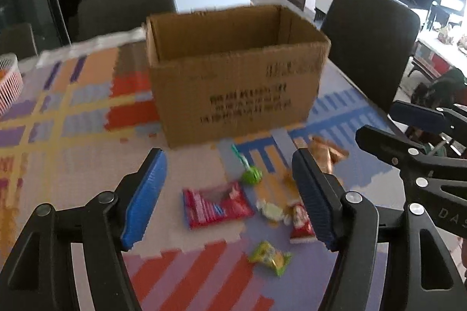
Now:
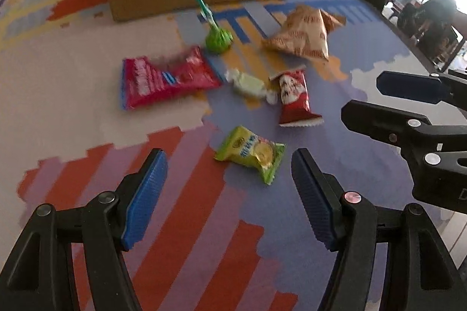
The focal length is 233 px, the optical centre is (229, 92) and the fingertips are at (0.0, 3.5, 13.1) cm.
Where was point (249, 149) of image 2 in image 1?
[269, 257]
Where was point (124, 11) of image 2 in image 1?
[177, 141]
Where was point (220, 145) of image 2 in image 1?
[251, 253]
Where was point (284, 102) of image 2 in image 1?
[295, 226]
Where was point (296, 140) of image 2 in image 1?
[301, 249]
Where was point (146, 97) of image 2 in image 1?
[204, 223]
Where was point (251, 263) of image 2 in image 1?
out of view
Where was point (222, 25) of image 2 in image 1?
[254, 155]
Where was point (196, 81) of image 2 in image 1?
[236, 212]
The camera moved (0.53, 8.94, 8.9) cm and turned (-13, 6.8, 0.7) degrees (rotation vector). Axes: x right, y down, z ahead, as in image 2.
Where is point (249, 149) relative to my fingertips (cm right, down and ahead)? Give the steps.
Same point in image 1: (269, 257)
Lens distortion: too large to triangulate
Depth by eye ≈ 15.0 cm
Right of the camera = (x − centre x) × depth ÷ focal length = (249 − 229) × 15.0 ÷ 233 = 1.3 cm
Down from the camera = (y − centre y) × depth ÷ focal length = (149 − 92) × 15.0 ÷ 233 = 3.7 cm
From the fingertips = (right, down, depth) − fingertips = (1.3, 3.7, 15.0) − (0.0, 3.5, 13.1) = (1.3, 0.2, 1.9) cm
Between the fingers? no
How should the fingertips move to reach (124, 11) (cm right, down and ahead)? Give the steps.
Same point in image 1: (177, 141)
Lens distortion: too large to triangulate
Depth by eye ≈ 23.1 cm
Right of the camera ≈ -11.7 cm
Down from the camera ≈ -9.1 cm
From the fingertips = (right, down, depth) − fingertips = (-11.7, -9.1, 23.1) − (0.0, 3.5, 13.1) = (-11.7, -12.6, 10.0) cm
Between the fingers? no
